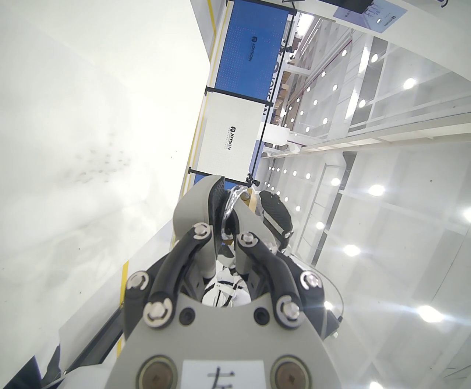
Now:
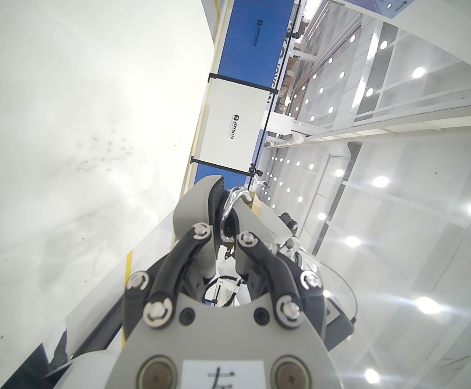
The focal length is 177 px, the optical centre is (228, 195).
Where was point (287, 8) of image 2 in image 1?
[281, 25]
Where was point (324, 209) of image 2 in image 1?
[322, 218]
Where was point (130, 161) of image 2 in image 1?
[128, 172]
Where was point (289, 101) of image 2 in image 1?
[284, 112]
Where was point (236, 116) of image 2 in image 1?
[233, 128]
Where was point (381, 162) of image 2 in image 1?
[376, 170]
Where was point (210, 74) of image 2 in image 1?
[207, 88]
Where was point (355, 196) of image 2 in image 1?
[352, 205]
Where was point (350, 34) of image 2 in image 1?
[342, 48]
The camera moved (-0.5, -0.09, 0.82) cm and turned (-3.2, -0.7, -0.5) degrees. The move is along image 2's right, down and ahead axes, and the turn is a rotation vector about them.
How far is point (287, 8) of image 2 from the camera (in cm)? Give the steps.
Same point in image 1: (281, 25)
Lens distortion: too large to triangulate
Depth by eye ≈ 247.8 cm
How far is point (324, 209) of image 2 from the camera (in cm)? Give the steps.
Same point in image 1: (322, 218)
Lens distortion: small
With the camera's turn undone = (322, 218) rotated by (3.2, 0.7, 0.5) degrees = (324, 209)
Parallax in x = 324 - 324 = 0 px, too small to triangulate
Depth by eye ≈ 929.4 cm
